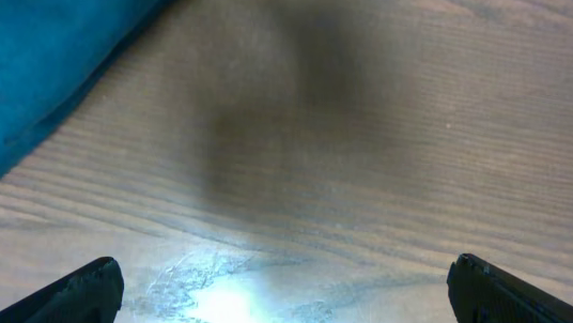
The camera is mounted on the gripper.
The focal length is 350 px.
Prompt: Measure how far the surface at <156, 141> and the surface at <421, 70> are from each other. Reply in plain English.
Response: About 18.2 cm apart.

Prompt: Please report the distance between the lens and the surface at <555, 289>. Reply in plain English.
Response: Roughly 22.6 cm from the viewpoint.

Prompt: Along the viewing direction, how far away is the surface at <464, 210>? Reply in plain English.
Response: Roughly 22.7 cm from the viewpoint.

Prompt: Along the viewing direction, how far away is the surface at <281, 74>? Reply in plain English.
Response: Looks like 22.9 cm.

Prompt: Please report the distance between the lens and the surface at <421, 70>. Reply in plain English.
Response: About 23.5 cm.

